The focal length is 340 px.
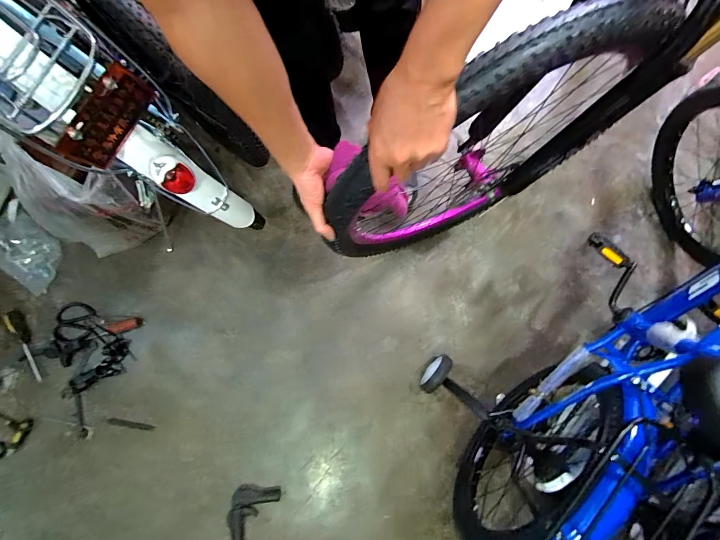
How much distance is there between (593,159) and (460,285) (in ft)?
1.83

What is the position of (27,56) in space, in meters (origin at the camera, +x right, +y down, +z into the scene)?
(-0.410, -0.264, 0.420)

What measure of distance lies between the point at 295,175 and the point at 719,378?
0.58m

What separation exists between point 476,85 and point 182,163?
419 millimetres

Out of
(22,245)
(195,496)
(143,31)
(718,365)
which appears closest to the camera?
(718,365)

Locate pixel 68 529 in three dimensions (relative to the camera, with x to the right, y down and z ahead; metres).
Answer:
(-0.712, 0.634, 0.831)

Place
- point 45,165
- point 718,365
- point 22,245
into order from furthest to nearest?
point 22,245
point 45,165
point 718,365

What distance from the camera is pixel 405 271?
3.299 feet

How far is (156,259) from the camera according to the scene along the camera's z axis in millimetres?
1012

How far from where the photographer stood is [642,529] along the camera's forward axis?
0.51m

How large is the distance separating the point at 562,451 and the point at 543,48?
0.70 metres

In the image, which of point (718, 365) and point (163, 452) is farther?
point (163, 452)

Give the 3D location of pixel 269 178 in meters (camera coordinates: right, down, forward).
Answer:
(-0.279, -0.283, 1.046)

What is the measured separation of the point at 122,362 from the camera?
927 mm

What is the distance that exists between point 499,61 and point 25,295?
1409 mm

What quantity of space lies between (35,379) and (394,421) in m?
0.96

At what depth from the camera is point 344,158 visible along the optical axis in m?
0.54

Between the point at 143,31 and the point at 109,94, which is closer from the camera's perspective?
the point at 109,94

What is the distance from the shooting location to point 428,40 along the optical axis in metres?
0.31

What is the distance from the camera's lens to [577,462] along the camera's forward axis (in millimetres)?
634

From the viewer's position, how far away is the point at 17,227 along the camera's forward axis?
1.00 meters

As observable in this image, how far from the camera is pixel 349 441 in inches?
36.07

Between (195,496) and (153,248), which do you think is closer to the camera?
(195,496)
